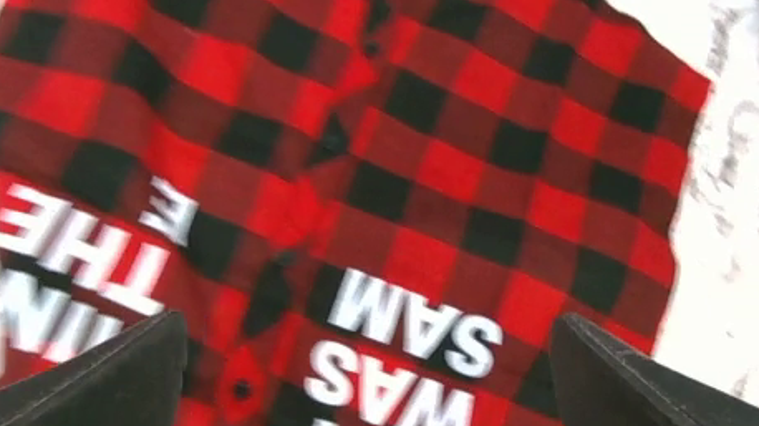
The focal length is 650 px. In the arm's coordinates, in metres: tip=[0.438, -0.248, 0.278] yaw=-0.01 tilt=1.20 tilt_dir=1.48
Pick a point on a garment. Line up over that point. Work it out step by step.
Garment: at (325, 121)
Where the gripper would land: (302, 409)
Offset right in the picture ~ 0.007 m
Offset up in the picture ~ 0.181 m
Picture right, in the arm's axes = (cos(yaw), sin(yaw)) = (cos(-0.01), sin(-0.01)) = (1.000, -0.010)
Picture up, in the arm's axes = (-sin(yaw), cos(yaw)) = (0.010, 1.000)
Move = offset right * picture right + offset up * picture up = 0.007 * (1.000, -0.010) + 0.181 * (0.010, 1.000) = (0.009, 0.181) m
Target = tip + move = (0.438, -0.248) + (0.009, 0.181) = (0.447, -0.067) m
Distance to move = sqrt(0.009**2 + 0.181**2) = 0.181 m
Lined up before moving (within 0.02 m)? 0.181 >= 0.02, so no
